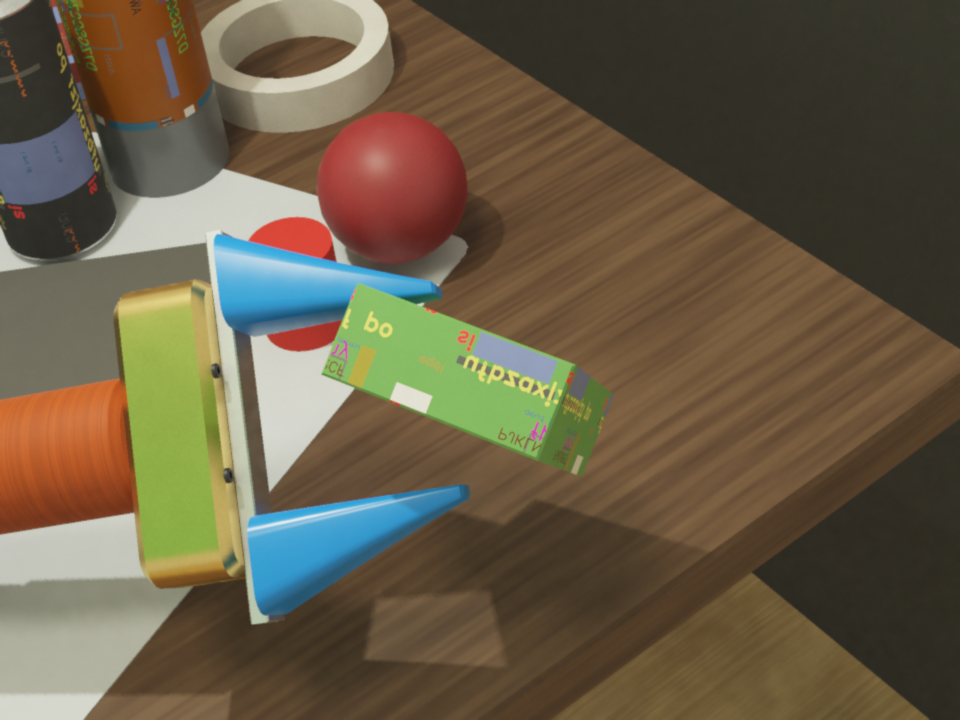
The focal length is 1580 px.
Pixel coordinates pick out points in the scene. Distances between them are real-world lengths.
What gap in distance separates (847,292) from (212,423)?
0.301 meters

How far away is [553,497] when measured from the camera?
1.995 ft

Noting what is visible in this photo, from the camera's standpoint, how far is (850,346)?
652mm

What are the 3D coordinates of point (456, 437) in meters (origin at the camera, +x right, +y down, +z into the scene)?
(-0.009, 0.031, 0.635)

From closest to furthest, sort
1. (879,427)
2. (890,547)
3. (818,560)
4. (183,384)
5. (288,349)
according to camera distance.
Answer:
1. (183,384)
2. (879,427)
3. (288,349)
4. (890,547)
5. (818,560)

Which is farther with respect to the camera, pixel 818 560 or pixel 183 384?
pixel 818 560

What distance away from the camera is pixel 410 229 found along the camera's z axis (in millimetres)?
676

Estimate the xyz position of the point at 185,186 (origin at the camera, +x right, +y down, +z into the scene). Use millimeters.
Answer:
(-142, -84, 766)

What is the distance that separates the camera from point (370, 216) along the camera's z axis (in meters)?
0.672

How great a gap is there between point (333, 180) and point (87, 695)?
0.240m

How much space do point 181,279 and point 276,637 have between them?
0.207 m

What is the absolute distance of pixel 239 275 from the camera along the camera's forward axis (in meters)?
0.508

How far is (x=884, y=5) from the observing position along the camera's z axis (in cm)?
87.9

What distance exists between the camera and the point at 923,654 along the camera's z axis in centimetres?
117.5

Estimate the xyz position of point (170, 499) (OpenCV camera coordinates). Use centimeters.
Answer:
(-9.8, 4.4, 50.1)

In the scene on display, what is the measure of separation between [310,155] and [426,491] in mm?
327

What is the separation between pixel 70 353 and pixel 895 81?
492 millimetres

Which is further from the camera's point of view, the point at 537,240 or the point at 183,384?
the point at 537,240

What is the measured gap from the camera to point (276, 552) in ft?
1.620

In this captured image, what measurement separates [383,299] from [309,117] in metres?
0.345

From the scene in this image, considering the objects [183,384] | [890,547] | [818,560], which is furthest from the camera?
[818,560]

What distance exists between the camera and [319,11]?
2.784 ft

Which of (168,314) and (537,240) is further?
(537,240)
